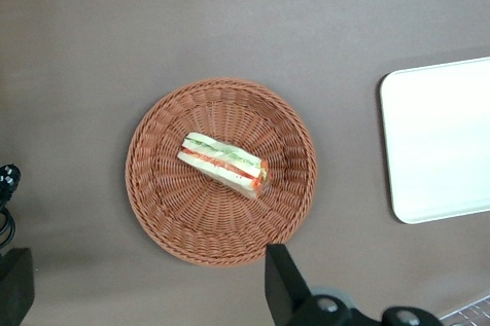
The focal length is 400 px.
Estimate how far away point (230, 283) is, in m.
0.679
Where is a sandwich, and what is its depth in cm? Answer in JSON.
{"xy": [223, 163], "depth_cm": 56.9}
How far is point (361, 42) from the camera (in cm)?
66.7
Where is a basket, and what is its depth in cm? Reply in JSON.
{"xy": [167, 207], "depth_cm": 65.1}
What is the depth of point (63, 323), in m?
0.667
